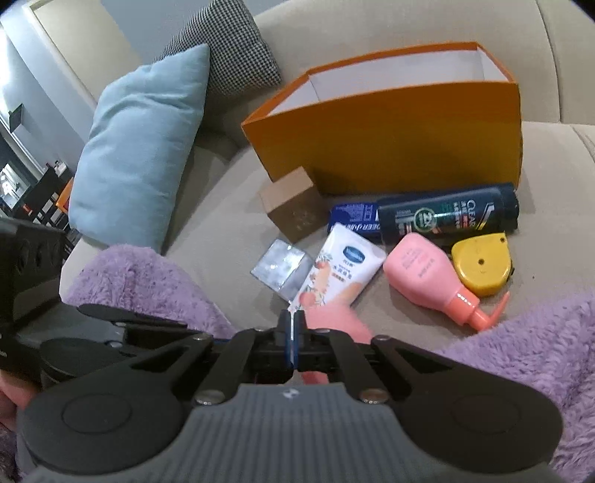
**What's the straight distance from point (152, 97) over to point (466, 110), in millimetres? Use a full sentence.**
In the real scene, point (152, 97) and point (466, 110) are separated by 476 millimetres, point to point.

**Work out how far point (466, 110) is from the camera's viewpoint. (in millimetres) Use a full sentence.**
Point (466, 110) has a depth from the camera of 160 millimetres.

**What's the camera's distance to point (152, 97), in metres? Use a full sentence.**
Seen from the camera, point (152, 97) lies at a depth of 0.400 metres.

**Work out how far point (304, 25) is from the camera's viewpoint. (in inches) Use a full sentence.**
From where the picture was taken, point (304, 25) is about 14.9 inches away.

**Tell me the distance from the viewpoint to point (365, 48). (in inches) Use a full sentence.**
The depth of point (365, 48) is 14.0 inches.

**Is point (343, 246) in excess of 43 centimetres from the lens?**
Nope

